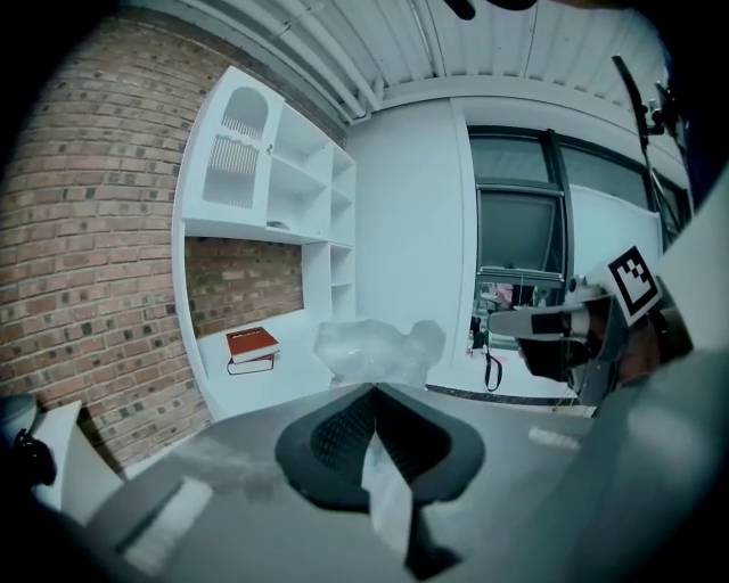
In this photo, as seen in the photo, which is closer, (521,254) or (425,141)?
(425,141)

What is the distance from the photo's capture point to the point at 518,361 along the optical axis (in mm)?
1119

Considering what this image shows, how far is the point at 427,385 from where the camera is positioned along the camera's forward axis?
1.399 metres

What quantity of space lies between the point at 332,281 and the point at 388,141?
4.417 ft

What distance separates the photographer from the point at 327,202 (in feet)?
2.899

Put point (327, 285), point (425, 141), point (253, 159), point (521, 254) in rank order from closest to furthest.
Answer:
1. point (253, 159)
2. point (327, 285)
3. point (425, 141)
4. point (521, 254)

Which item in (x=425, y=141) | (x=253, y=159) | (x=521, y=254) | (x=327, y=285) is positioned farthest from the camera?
(x=521, y=254)

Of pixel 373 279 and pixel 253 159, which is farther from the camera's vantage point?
pixel 373 279

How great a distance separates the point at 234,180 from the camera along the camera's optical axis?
0.416 m

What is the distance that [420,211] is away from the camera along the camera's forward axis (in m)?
1.232

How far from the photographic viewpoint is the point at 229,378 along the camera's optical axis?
17.21 inches

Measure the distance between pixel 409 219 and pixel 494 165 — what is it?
107.7cm

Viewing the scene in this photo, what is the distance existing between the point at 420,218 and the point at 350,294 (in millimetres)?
802

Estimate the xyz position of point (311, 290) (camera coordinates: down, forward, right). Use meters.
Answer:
(-0.027, 1.026, -0.364)

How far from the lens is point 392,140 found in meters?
1.209

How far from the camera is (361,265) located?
58.48 inches

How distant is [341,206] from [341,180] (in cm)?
21.3

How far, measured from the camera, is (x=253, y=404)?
0.360 metres

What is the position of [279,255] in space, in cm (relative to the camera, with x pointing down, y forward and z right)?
(-24.2, 96.0, -55.3)

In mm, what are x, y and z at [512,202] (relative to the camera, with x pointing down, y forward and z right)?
(-854, 1191, 1290)

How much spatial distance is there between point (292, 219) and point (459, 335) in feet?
4.752

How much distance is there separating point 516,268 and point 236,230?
1.979 meters

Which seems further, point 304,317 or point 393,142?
point 393,142
